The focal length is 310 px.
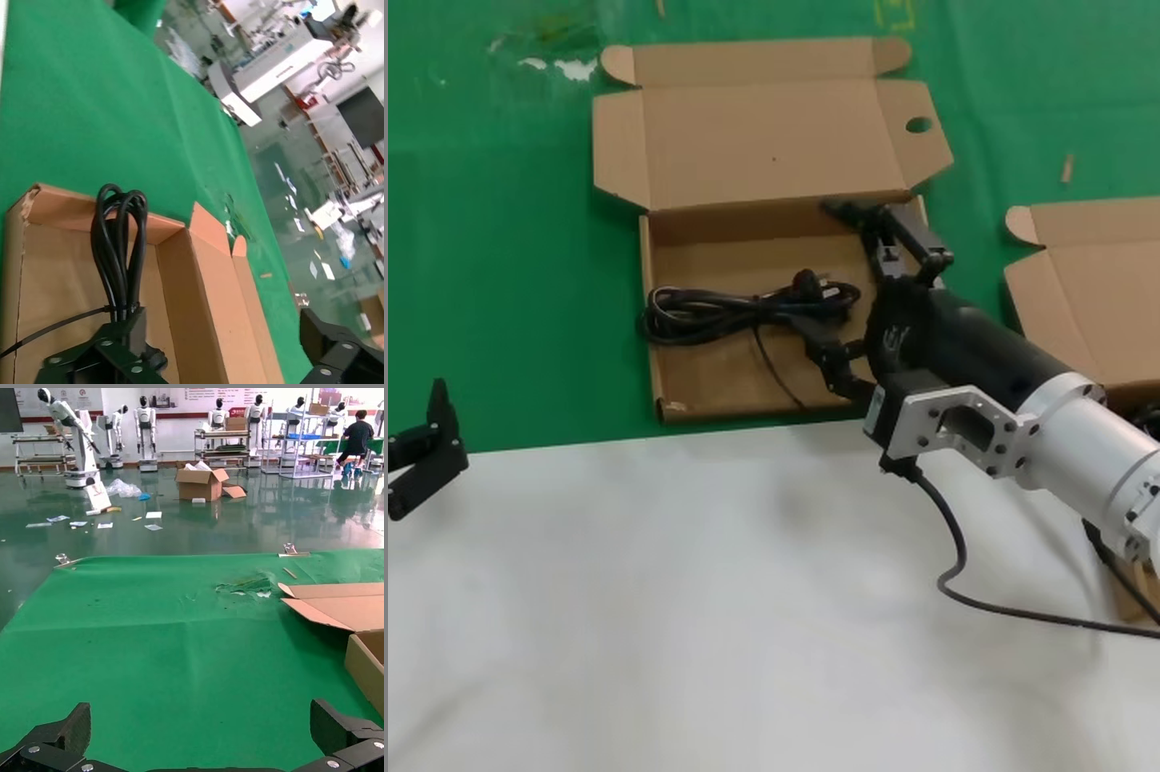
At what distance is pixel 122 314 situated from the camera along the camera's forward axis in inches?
9.57

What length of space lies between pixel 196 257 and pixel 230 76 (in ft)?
9.276

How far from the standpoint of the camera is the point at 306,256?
119.86 inches

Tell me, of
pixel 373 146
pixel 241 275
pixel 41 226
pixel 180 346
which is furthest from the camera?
pixel 373 146

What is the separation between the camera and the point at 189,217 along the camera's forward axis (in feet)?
1.555

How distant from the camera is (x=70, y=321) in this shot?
26.0 centimetres

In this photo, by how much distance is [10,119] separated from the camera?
30.5 cm

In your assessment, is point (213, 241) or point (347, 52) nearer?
point (213, 241)

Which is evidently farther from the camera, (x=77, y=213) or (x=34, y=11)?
(x=34, y=11)

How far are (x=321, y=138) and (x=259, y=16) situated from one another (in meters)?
2.534

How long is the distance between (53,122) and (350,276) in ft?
13.887

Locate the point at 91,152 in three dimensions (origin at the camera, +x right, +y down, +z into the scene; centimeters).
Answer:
(-11.8, -4.7, 37.5)

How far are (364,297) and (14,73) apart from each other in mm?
4505

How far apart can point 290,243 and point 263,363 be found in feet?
8.587

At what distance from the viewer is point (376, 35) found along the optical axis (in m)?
5.118

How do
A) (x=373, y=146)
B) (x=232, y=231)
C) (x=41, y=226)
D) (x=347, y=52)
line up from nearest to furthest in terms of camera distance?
(x=41, y=226), (x=232, y=231), (x=347, y=52), (x=373, y=146)

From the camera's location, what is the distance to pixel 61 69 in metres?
0.399

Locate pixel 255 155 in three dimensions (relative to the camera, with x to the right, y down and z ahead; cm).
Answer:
(68.8, -39.3, 336.5)

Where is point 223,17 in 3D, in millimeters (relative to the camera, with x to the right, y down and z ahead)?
(490, -2696, 4823)

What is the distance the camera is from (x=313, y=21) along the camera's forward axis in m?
2.735

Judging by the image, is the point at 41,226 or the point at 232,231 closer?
the point at 41,226

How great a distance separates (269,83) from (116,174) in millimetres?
2751

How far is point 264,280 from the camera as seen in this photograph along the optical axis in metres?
0.562
